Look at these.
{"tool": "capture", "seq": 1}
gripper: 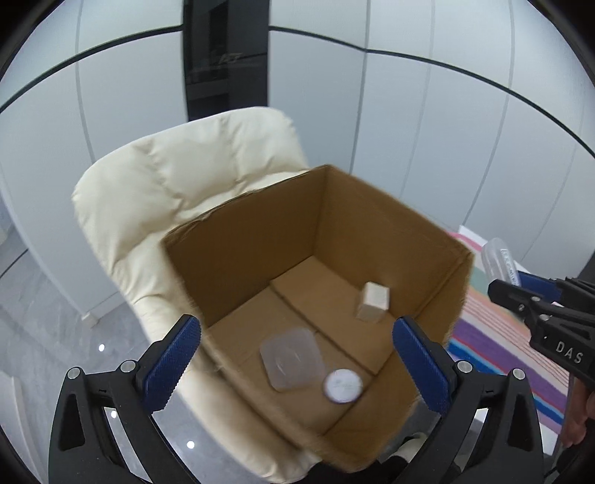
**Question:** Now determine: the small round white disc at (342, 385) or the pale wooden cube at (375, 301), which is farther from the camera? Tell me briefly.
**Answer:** The pale wooden cube, I'd say.

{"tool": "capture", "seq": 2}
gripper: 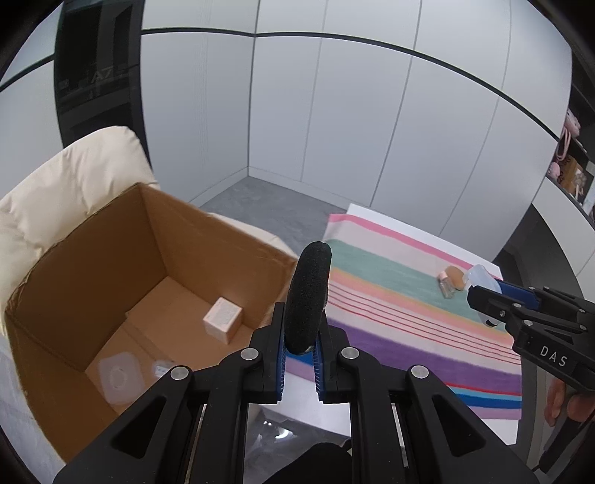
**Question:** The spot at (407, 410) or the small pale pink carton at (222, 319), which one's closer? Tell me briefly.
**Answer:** The spot at (407, 410) is the nearer one.

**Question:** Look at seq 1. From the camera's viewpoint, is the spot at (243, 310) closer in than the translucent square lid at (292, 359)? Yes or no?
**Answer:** No

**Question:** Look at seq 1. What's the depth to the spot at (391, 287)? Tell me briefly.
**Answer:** Approximately 38.7 centimeters.

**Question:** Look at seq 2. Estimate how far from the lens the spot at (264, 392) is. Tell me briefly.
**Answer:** The depth is 6.1 centimeters.

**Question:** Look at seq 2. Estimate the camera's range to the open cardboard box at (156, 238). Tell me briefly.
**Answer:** The depth is 34.5 centimeters.

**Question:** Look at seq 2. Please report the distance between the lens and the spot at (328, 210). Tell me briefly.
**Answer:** Maybe 138.5 centimeters.

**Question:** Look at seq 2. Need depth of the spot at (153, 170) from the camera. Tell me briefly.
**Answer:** The camera is 86.0 centimeters from the spot at (153, 170).

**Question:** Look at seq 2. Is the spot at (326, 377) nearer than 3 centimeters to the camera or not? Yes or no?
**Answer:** No

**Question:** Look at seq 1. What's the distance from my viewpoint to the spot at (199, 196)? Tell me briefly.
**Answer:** 41.5 centimeters from the camera.

